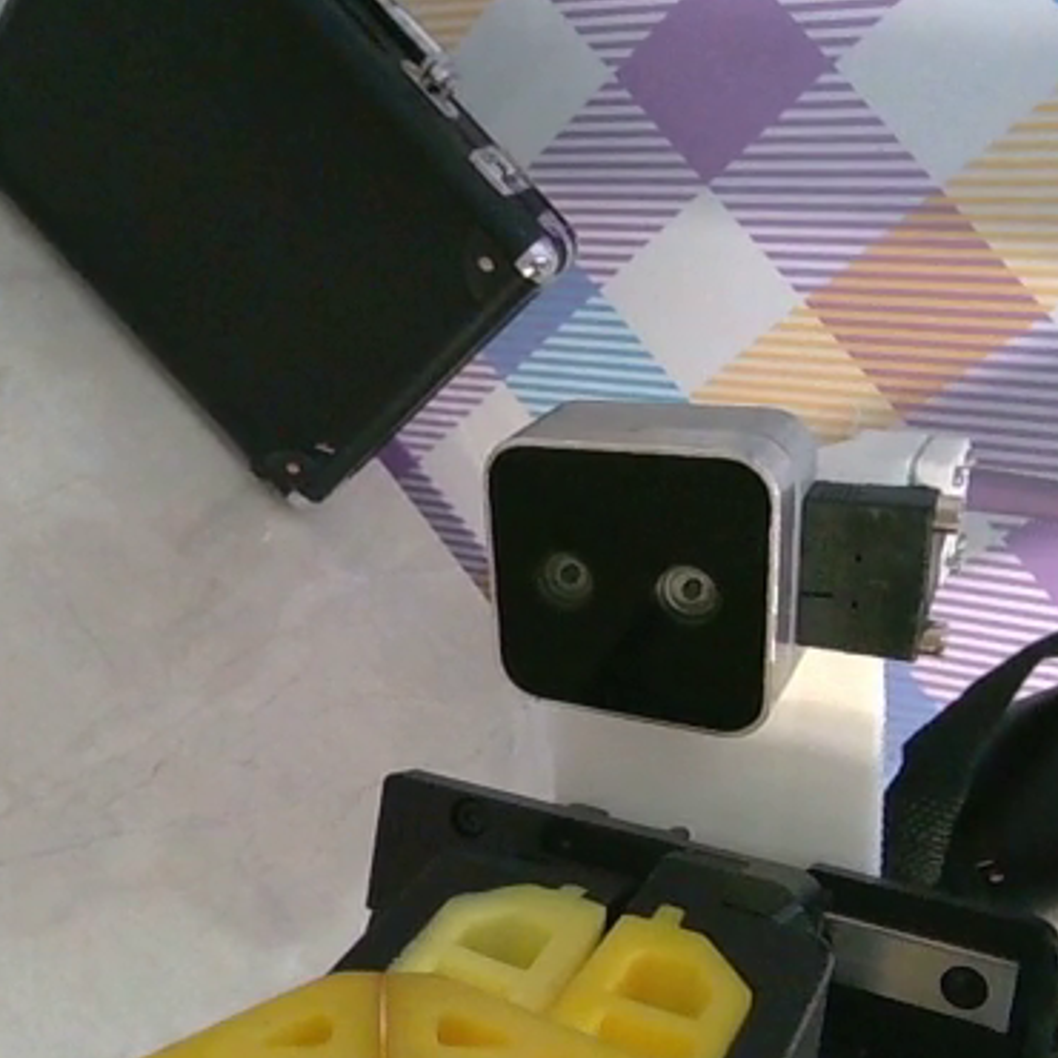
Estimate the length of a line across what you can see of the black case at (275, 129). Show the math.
True span ≈ 21.3 cm
Endpoints: (101, 290), (402, 13)
Span in pixels = √((402 - 101)² + (290 - 13)²) = 409 px
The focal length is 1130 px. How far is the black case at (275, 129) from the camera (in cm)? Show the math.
Depth = focal length × true span / span in pixels = 1130 × 21.3 / 409 = 58.8 cm
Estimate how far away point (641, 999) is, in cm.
13.3
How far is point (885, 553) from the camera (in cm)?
14.1
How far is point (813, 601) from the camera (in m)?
0.150
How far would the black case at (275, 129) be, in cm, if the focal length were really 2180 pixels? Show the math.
Depth = focal length × true span / span in pixels = 2180 × 21.3 / 409 = 113.5 cm
